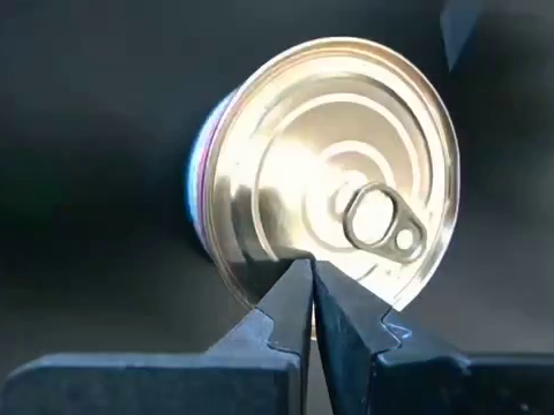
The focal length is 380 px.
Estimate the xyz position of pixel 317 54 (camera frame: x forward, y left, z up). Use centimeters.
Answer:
(10.4, -1.1, 4.2)

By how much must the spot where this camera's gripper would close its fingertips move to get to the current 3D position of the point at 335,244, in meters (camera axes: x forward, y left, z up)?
(0.002, -0.007, 0.009)

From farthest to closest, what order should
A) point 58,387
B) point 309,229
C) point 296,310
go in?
point 309,229 > point 296,310 > point 58,387

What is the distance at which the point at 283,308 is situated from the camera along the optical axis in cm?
7.4

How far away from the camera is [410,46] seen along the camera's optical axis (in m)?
0.149

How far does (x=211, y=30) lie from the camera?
0.410 feet

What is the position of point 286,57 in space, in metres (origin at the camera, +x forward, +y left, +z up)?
(0.101, -0.003, 0.041)

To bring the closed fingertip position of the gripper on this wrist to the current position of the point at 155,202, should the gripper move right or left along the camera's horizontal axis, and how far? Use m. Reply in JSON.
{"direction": "left", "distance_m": 0.050}

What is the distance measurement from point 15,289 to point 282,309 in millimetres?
89

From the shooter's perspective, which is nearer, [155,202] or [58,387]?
[58,387]

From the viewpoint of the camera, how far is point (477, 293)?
0.178m

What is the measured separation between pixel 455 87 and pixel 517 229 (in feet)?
0.260

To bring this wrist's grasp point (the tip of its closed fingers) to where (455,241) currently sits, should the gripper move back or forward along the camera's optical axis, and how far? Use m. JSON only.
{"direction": "forward", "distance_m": 0.060}

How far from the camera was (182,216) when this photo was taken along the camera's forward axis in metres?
0.126

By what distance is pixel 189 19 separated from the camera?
0.122m

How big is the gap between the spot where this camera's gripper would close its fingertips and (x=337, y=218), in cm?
1.9

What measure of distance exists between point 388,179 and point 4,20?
0.119 metres

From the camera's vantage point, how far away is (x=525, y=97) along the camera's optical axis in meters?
0.174

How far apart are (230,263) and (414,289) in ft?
0.203

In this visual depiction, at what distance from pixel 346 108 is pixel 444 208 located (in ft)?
0.157

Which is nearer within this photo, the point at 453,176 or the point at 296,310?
the point at 296,310

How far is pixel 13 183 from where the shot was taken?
0.108 meters

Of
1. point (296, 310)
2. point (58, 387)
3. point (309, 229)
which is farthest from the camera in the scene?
point (309, 229)

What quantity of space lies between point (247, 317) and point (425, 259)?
0.075m

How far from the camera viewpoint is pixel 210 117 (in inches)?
4.85

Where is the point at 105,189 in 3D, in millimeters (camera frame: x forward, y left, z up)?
(117, 54, 6)
